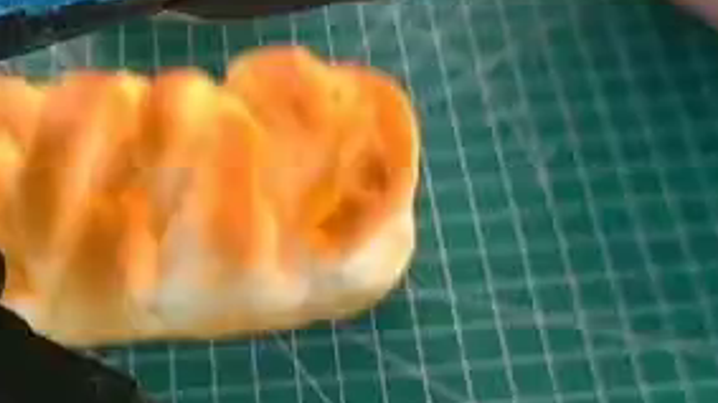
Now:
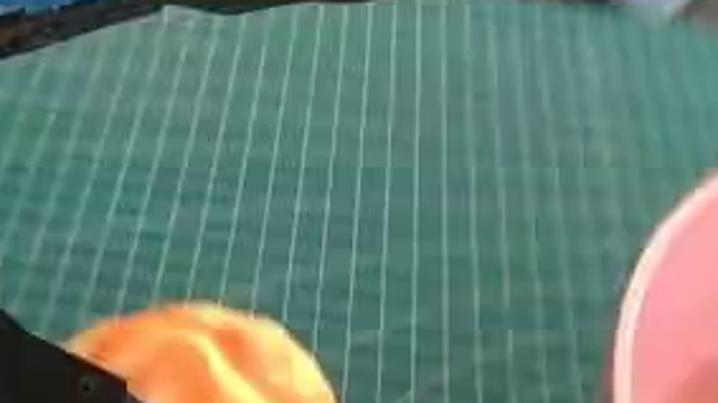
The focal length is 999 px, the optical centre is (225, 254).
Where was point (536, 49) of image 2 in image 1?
out of view
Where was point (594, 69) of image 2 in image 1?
out of view
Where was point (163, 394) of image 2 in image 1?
out of view
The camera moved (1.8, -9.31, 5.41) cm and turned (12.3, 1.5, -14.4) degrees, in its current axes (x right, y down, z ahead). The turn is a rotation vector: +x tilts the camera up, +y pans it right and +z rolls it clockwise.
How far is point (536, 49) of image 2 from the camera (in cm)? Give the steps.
Match in image 1: out of view, so can't triangulate
Depth ≈ 39.1 cm
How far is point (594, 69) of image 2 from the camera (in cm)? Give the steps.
Match in image 1: out of view, so can't triangulate
Depth ≈ 38.6 cm
